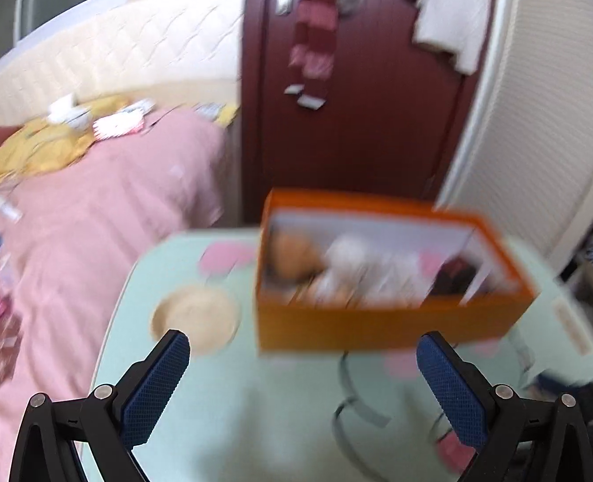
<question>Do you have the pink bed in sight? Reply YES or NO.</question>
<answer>YES</answer>
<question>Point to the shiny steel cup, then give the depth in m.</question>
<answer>not in view</answer>
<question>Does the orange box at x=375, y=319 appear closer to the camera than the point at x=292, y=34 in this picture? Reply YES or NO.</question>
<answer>YES</answer>
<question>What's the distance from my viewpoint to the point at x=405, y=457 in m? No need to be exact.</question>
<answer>~0.13 metres</answer>
